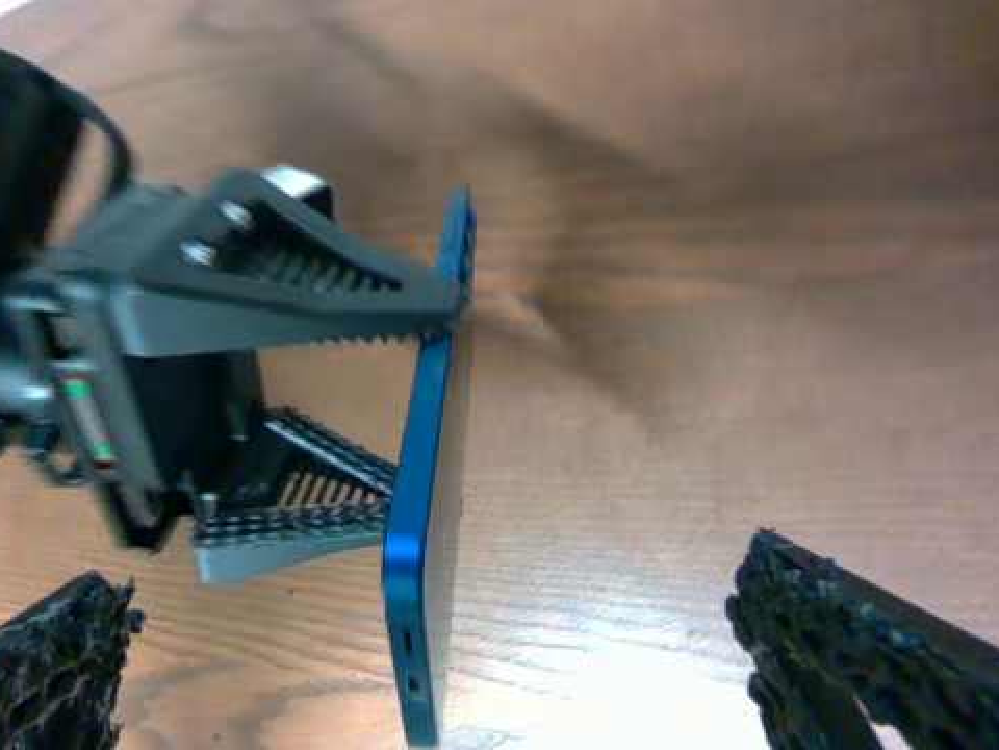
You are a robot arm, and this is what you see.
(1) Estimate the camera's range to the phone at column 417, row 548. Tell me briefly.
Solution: It's about 4.7 inches away.
